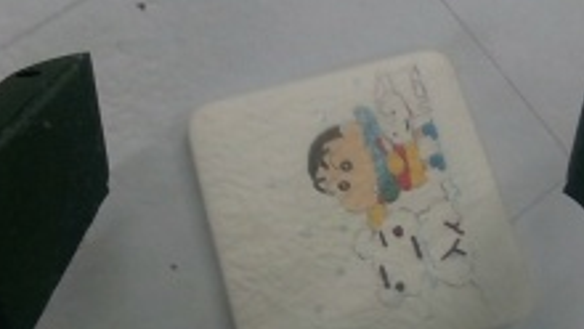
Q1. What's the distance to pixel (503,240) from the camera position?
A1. roughly 118 mm

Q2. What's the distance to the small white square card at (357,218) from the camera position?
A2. roughly 117 mm

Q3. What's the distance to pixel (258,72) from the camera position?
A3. roughly 127 mm

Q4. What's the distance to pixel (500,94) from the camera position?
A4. roughly 129 mm

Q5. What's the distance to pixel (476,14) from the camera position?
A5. roughly 131 mm

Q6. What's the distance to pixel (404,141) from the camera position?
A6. roughly 121 mm

